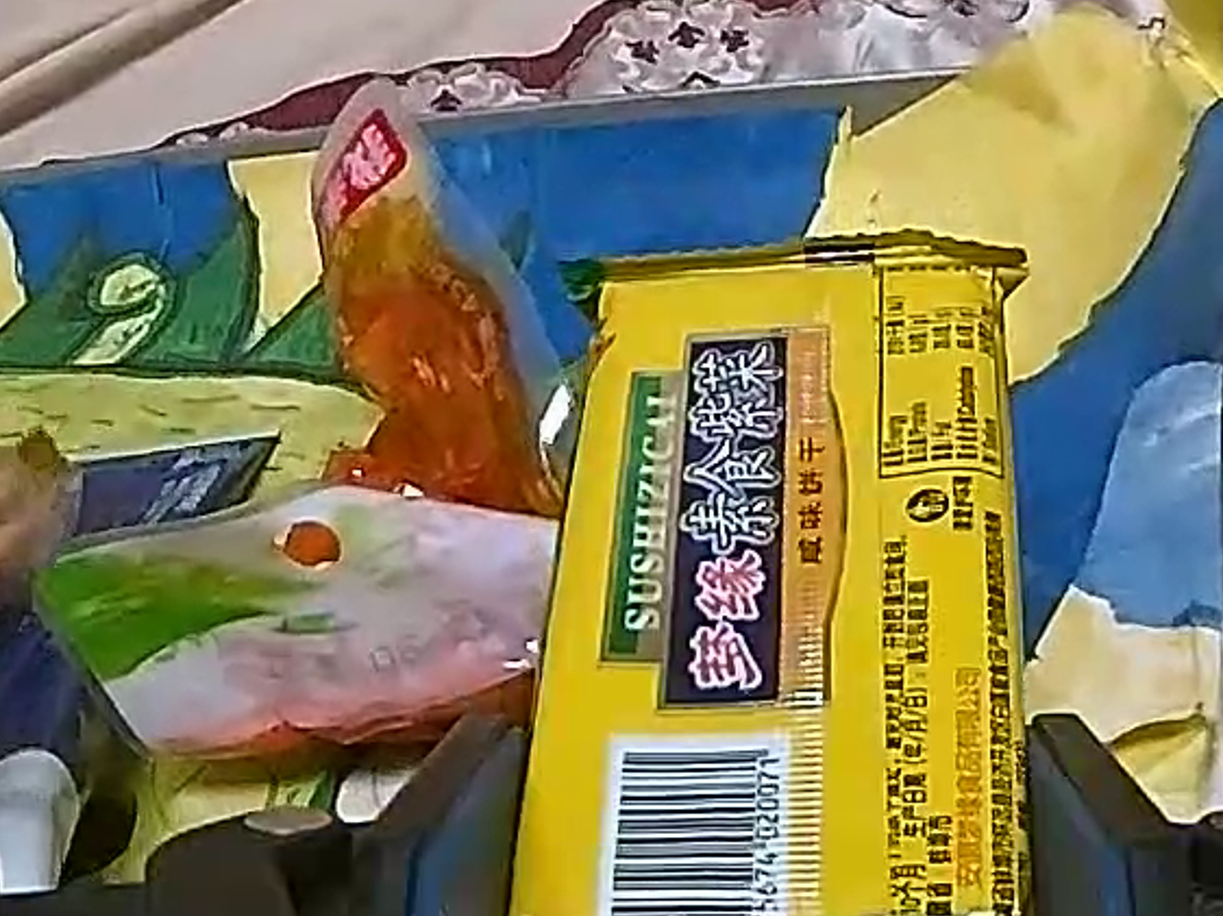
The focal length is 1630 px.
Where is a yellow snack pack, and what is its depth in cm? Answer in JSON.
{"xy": [771, 851], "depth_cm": 13.4}
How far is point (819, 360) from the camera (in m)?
0.174
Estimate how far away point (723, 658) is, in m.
0.149
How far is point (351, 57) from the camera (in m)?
0.452
